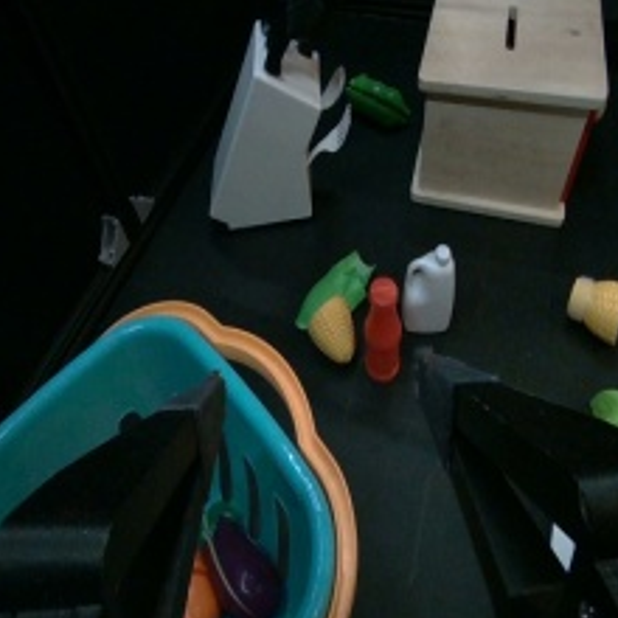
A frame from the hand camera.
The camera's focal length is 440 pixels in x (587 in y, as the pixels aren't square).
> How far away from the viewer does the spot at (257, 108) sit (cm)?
34.8 centimetres
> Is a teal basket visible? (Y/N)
Y
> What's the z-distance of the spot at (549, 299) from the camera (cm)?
35.1 centimetres
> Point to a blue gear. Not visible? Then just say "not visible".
not visible
